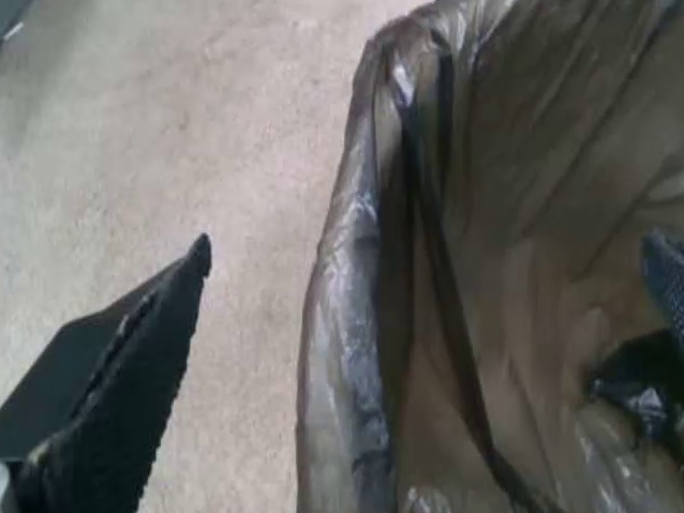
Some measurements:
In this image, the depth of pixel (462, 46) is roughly 17 cm.
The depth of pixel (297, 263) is 44 cm.
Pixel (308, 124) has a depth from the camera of 50 cm.
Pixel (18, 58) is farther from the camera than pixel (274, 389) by 15 cm.
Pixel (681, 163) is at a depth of 22 cm.
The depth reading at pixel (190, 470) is 38 cm.
